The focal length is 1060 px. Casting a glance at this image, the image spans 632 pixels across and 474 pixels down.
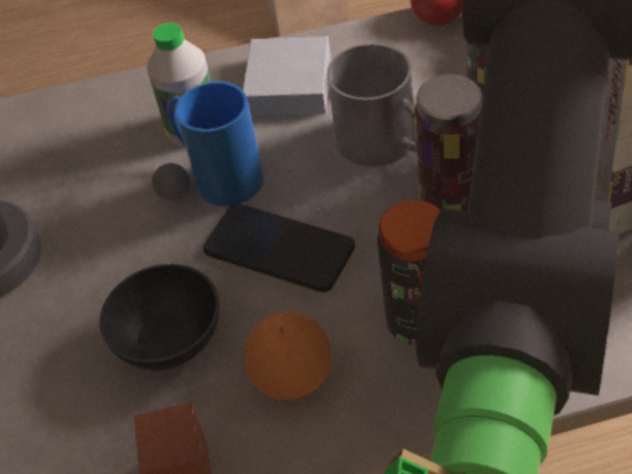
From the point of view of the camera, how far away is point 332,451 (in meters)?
0.935

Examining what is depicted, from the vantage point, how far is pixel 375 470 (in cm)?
92.0

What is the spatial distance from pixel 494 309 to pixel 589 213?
10.3 centimetres

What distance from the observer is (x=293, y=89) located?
46.77 inches

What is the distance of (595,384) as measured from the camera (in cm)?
66.7

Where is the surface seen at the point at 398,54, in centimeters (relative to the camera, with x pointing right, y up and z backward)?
(8.7, 19.3, -111.0)

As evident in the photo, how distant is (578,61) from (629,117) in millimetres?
248

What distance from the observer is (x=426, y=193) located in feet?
3.519

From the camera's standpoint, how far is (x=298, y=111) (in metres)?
1.203

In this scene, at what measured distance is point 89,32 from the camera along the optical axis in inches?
106.61

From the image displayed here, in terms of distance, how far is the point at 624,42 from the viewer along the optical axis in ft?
2.313

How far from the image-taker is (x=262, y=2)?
2715mm

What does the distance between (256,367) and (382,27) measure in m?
0.532

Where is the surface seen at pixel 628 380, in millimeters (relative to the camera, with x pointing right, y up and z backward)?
(279, -128, -943)

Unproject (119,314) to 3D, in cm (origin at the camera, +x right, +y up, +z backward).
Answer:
(-18.5, -7.3, -102.4)
